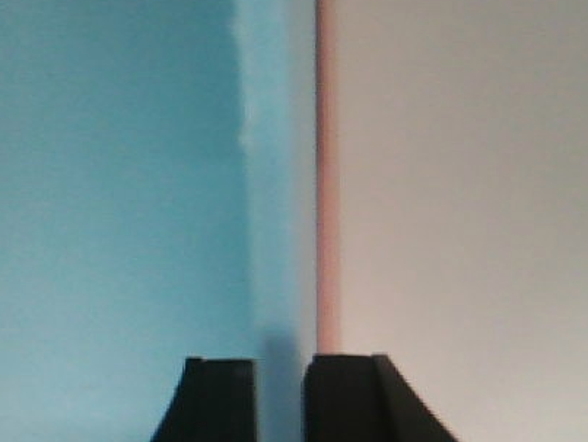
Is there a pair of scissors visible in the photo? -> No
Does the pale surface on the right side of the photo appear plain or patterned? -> Plain
Given point column 350, row 385 and point column 483, row 92, return the one farther from the camera. Reply in plain English. -> Point column 483, row 92, I'd say.
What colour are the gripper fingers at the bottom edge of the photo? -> Black
